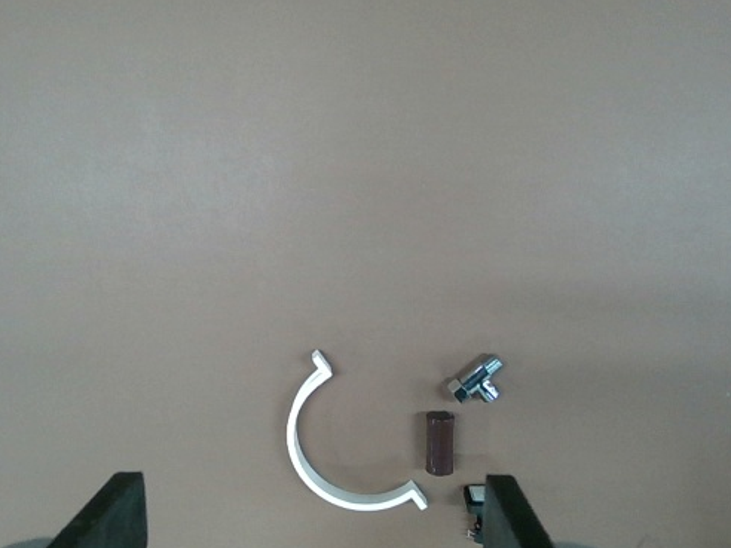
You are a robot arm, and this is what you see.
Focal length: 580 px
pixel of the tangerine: not in frame
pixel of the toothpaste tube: toothpaste tube not found
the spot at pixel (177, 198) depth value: 23 inches
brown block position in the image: (437, 440)
